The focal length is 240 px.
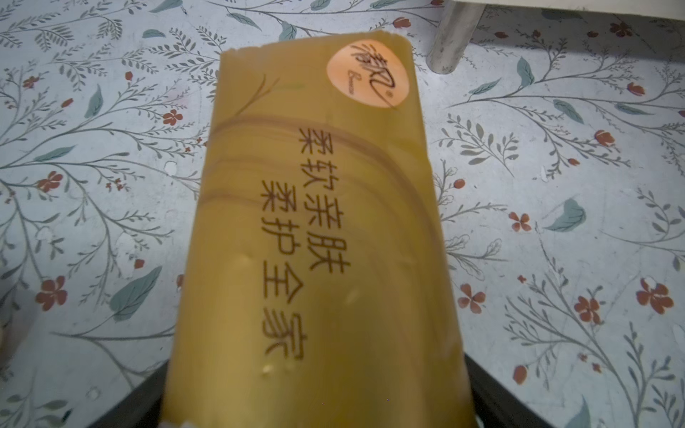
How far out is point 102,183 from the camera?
16.0 centimetres

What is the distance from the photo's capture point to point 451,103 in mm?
170

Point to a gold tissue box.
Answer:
[315, 230]

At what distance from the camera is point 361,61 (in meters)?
0.085

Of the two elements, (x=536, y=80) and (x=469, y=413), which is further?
(x=536, y=80)

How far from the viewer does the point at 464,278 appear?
129 millimetres

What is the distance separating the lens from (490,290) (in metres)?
0.126

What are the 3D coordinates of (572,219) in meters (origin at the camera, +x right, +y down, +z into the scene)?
(0.142, 0.004, 0.137)

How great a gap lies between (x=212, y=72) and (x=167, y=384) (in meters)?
0.205

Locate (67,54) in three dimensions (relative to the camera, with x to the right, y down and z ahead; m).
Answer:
(-0.226, -0.130, 0.209)

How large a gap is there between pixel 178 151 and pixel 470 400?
195 millimetres

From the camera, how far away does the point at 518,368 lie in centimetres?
11.3

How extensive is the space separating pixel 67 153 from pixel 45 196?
0.031 metres

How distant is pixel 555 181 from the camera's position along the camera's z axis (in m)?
0.146

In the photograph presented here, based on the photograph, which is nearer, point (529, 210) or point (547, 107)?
point (529, 210)

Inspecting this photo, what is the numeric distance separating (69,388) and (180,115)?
163 millimetres

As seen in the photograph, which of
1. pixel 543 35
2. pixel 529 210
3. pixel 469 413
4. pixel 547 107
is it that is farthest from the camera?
pixel 543 35

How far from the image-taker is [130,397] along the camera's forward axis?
2.52 inches
